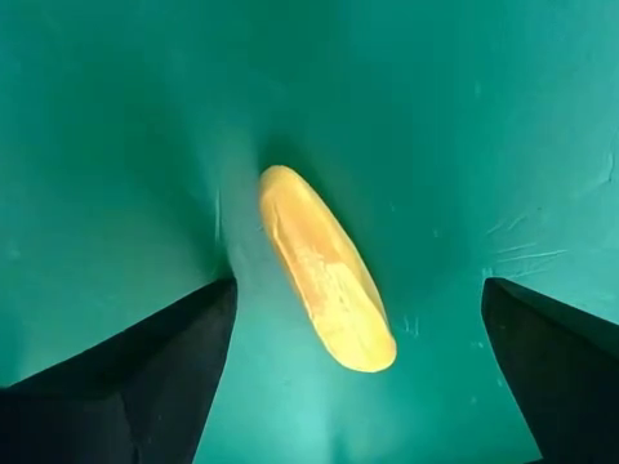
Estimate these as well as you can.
pixel 228,441 camera distance (millimeters): 141
spatial distance pixel 579,163 to pixel 1,48 (millimeters): 120
viewer distance to pixel 265,294 (millimeters): 108
